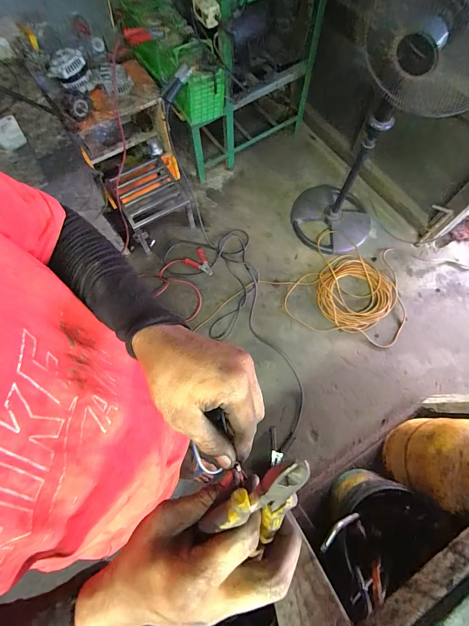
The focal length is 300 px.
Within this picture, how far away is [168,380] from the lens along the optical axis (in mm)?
240

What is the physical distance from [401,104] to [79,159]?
116.7 centimetres

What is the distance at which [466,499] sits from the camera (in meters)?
0.748

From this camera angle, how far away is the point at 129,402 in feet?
1.134

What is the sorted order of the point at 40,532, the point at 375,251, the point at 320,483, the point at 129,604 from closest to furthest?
the point at 129,604
the point at 40,532
the point at 320,483
the point at 375,251

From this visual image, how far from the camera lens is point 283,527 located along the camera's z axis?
23.7 centimetres

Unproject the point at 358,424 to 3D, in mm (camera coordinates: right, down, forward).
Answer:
(538, 486, 1301)

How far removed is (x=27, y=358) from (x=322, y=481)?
4.116 ft

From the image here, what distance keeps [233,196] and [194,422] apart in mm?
1690

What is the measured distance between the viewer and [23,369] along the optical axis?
0.690 feet

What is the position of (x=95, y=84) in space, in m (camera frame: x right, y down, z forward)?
(-0.602, -0.990, 1.301)

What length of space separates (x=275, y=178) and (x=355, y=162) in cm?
44.7

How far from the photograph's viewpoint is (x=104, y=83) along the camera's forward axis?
130.1 cm

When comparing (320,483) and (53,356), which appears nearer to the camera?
(53,356)

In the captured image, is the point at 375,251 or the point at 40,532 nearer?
the point at 40,532

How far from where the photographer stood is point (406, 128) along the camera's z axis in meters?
1.327

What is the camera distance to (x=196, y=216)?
5.570 feet

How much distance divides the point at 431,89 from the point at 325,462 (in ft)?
4.353

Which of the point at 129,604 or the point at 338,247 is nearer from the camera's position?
the point at 129,604

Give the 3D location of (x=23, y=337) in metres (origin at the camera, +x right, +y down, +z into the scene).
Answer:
(-0.153, 0.018, 0.218)

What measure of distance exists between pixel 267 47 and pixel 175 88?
64.2 cm

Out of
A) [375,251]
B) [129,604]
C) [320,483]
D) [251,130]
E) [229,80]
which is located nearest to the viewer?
[129,604]

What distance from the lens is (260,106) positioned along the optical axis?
6.248ft
